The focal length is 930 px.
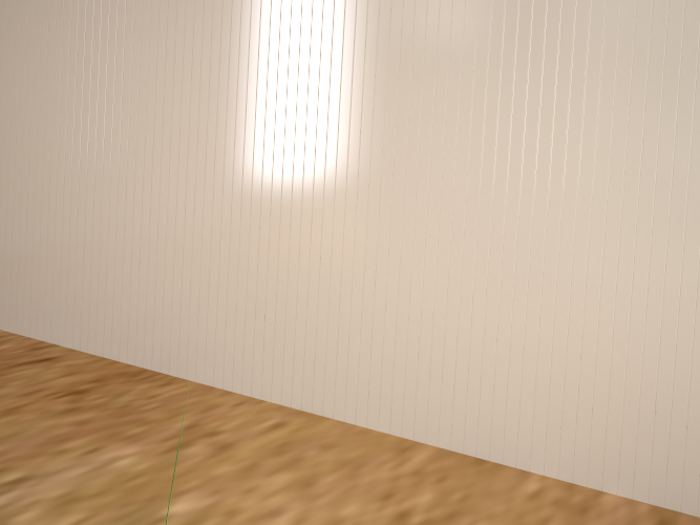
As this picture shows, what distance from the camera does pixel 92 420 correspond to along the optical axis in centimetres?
358

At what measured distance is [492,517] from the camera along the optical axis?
9.67ft

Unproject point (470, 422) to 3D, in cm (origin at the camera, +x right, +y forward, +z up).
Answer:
(43, 341, -57)

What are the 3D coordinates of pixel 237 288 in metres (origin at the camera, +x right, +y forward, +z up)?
(-0.47, 3.92, -0.10)

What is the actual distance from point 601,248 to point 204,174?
1.73m

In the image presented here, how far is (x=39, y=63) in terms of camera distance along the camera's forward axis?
442cm

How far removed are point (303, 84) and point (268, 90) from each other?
18 cm

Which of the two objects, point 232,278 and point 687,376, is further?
point 232,278

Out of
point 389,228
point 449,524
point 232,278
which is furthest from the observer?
point 232,278

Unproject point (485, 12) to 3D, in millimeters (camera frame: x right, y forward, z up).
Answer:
(476, 3179, 877)

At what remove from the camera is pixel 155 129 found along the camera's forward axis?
407 cm

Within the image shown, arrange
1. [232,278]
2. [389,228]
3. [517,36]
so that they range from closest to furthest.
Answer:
[517,36], [389,228], [232,278]

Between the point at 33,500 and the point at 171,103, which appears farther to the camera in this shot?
the point at 171,103

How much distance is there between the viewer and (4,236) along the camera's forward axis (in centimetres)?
468

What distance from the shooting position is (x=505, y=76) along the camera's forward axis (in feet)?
10.4

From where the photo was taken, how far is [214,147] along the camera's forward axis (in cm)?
390

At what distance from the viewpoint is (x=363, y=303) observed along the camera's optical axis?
3594 millimetres

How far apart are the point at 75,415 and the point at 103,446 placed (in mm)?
348

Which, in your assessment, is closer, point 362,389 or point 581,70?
point 581,70

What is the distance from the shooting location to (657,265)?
2.98 meters

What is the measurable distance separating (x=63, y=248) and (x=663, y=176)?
2822 mm

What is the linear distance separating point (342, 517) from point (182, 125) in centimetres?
187

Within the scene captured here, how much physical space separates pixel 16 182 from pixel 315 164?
5.85ft
